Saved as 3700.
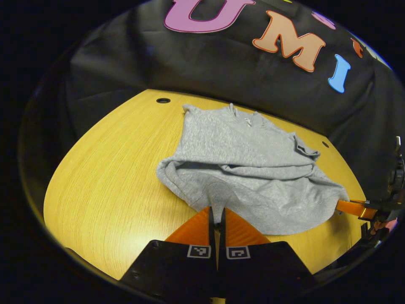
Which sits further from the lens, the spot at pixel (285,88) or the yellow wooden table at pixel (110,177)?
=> spot at pixel (285,88)
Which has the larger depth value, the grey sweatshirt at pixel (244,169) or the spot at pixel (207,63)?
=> spot at pixel (207,63)
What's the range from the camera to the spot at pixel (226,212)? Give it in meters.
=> 0.124
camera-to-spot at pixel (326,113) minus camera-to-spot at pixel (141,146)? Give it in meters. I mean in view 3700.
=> 0.191
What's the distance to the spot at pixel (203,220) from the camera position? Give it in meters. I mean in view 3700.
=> 0.109
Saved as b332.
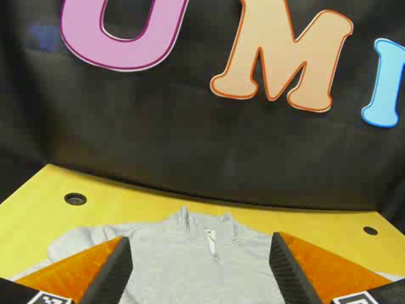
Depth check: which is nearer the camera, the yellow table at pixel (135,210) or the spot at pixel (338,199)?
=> yellow table at pixel (135,210)
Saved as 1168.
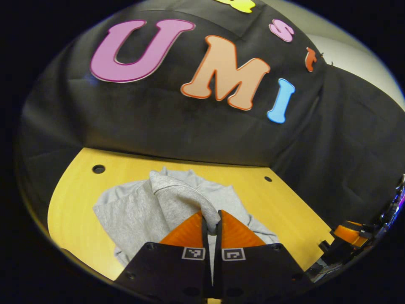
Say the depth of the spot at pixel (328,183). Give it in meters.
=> 0.508
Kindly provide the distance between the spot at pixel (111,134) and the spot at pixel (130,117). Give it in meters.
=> 0.108
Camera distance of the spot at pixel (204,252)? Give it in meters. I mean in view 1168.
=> 0.059
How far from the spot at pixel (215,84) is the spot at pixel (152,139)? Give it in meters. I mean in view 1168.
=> 0.322
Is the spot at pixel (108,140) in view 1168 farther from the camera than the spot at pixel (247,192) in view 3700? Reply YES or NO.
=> YES
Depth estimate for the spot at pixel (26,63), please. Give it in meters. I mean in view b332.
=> 0.513
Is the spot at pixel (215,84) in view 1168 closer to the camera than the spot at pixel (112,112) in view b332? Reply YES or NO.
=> YES
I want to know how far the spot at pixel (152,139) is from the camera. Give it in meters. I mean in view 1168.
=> 0.483
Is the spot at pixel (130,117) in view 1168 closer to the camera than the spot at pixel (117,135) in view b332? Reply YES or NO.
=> YES
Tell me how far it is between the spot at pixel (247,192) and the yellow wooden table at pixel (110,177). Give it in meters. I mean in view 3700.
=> 0.227
